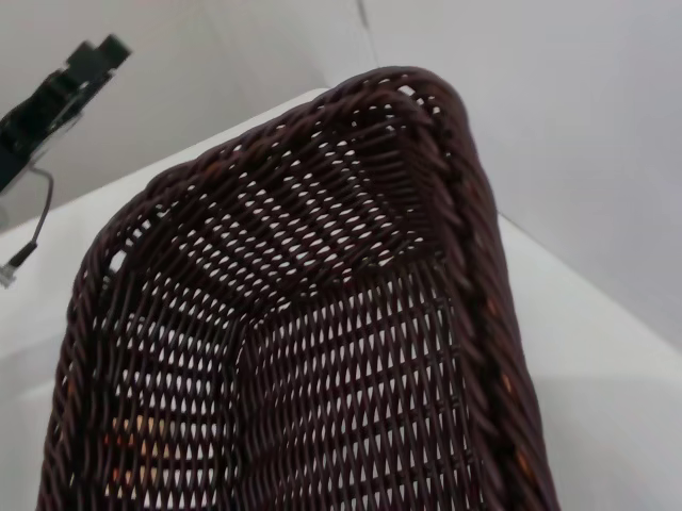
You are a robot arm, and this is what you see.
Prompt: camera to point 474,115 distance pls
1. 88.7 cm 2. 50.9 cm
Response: 2

